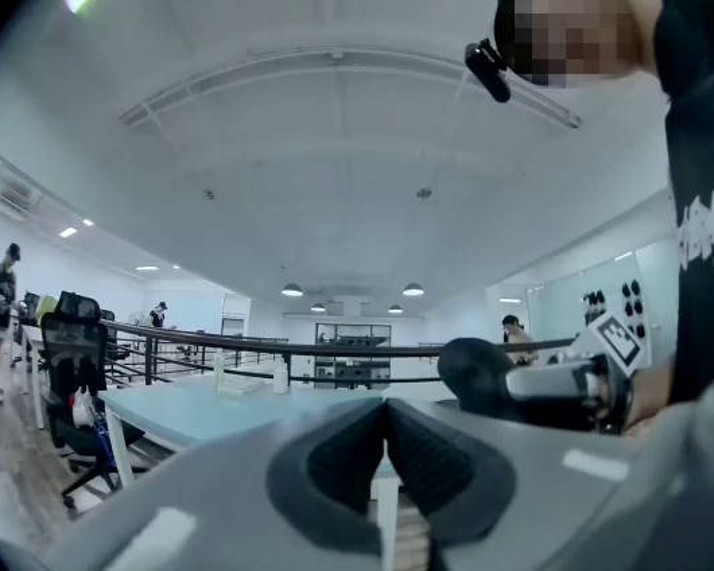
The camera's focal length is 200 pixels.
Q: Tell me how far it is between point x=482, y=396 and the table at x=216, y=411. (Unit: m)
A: Around 0.94 meters
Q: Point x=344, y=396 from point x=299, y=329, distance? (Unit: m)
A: Around 7.14 meters
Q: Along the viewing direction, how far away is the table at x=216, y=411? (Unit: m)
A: Around 0.65 meters
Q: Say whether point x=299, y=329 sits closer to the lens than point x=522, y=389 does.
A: No
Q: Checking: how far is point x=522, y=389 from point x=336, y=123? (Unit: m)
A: Around 3.03 meters
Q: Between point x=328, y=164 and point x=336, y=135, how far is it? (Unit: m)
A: Around 0.50 meters
